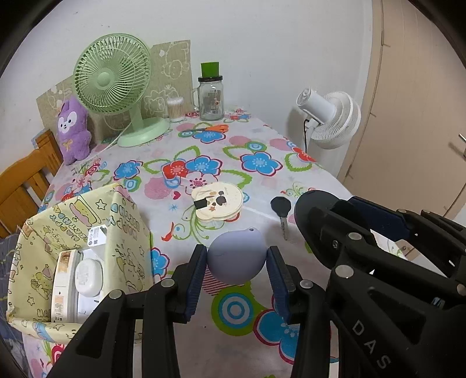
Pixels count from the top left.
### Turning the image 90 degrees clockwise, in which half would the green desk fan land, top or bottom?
top

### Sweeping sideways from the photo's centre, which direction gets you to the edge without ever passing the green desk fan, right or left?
right

